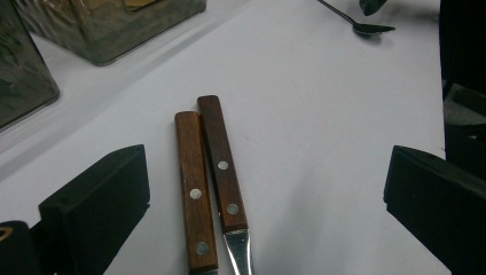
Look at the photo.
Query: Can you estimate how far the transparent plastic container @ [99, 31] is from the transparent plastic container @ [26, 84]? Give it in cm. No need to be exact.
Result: 6 cm
